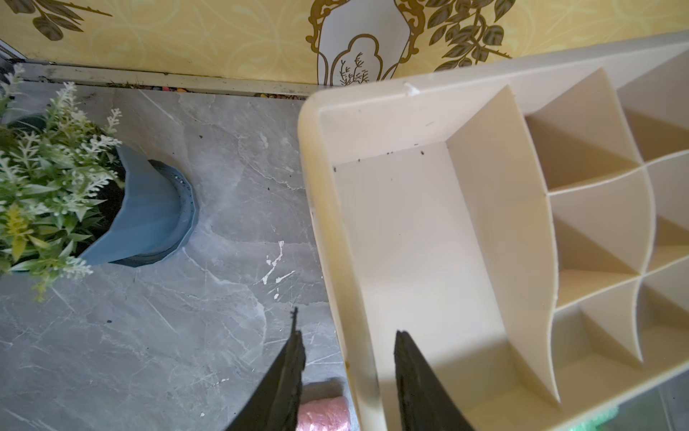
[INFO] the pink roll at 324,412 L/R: left
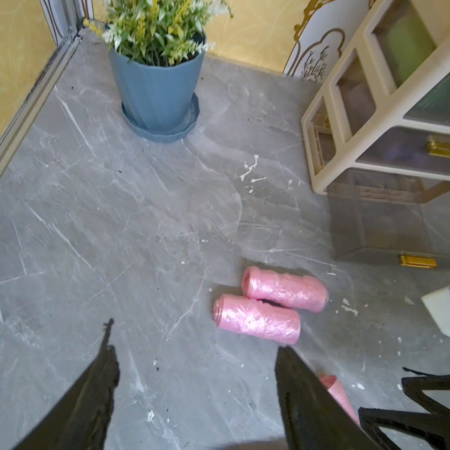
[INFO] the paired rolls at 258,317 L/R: right
